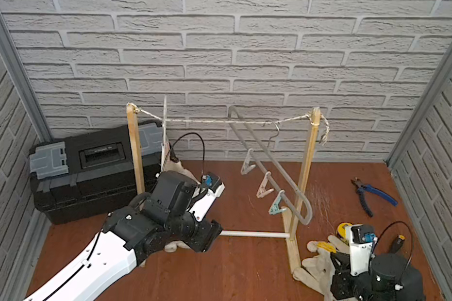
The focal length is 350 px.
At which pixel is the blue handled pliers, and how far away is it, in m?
(361, 188), 1.140 m
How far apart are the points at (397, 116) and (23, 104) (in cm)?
116.3
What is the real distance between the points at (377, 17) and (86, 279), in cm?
92.1
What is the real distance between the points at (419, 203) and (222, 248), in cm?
65.1
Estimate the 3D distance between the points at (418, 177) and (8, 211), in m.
1.24
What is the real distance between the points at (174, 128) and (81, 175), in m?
0.36
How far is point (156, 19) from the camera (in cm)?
90.0
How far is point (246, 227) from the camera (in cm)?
105.4
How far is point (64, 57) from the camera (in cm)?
98.2
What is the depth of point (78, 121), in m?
1.15
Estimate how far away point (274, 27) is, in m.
0.92
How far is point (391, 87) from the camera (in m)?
1.05
